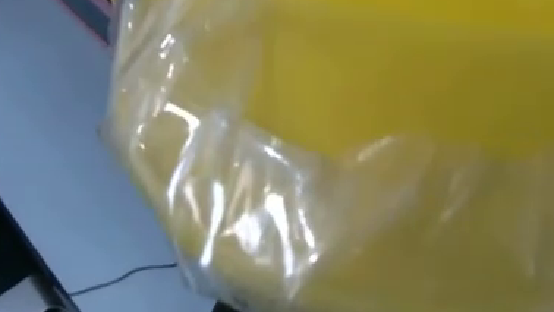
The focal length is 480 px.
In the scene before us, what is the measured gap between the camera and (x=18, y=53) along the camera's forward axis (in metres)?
2.114

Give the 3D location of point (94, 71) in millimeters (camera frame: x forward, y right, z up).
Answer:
(1879, -647, 301)

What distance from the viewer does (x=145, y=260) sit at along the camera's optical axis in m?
1.393

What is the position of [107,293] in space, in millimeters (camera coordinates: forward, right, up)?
(1381, -460, -382)

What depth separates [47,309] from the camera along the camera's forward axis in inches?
18.47

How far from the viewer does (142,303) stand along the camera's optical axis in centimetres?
132.6

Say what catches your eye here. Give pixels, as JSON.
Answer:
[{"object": "film-wrapped lid", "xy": [441, 134]}]

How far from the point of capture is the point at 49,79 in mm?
1952

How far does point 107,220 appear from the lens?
4.956 ft

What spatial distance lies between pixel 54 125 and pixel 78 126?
10.1 cm

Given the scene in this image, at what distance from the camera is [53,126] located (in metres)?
1.810

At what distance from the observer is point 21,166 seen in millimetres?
1763
